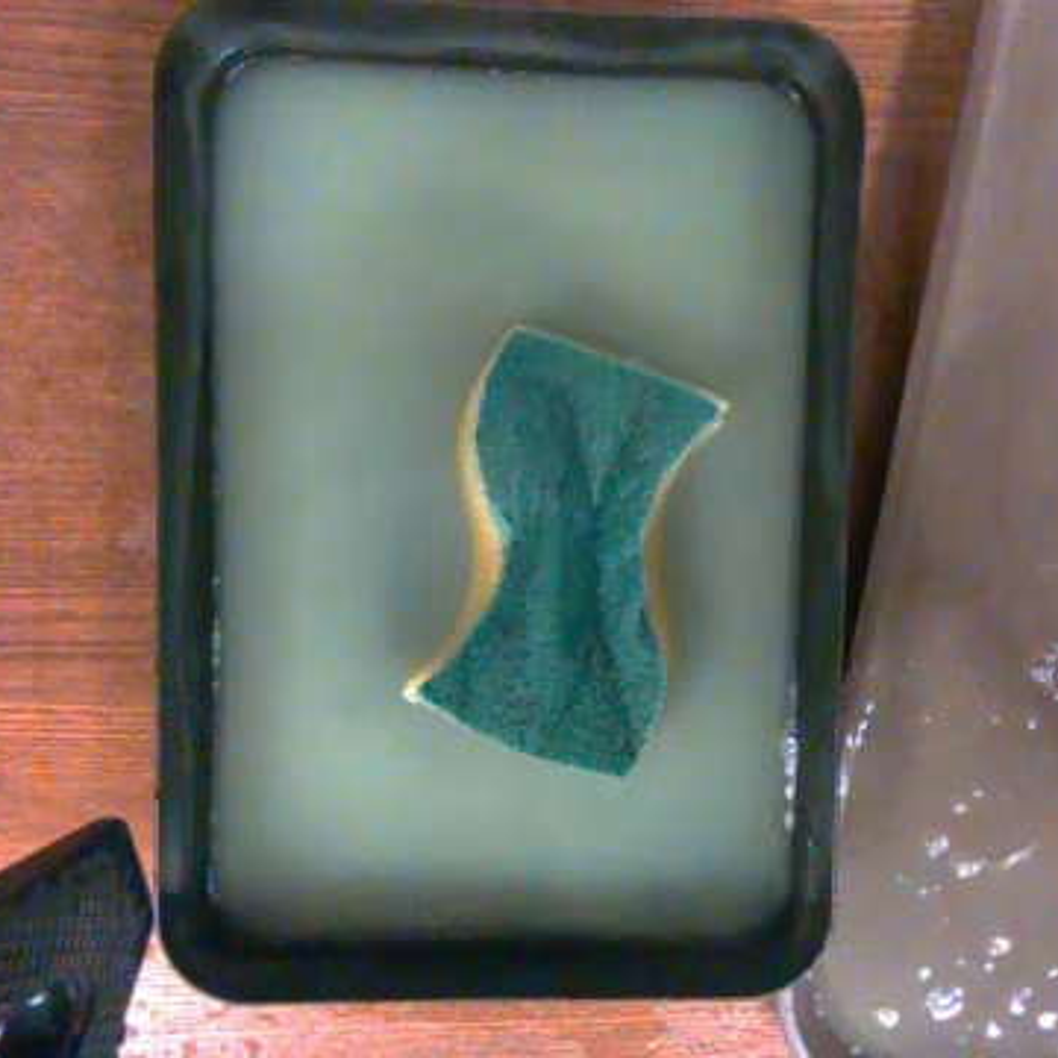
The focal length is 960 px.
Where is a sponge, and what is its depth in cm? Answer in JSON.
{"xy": [583, 427], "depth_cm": 27.3}
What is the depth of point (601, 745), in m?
0.276
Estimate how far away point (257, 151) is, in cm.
27.7
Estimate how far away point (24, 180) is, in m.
0.284
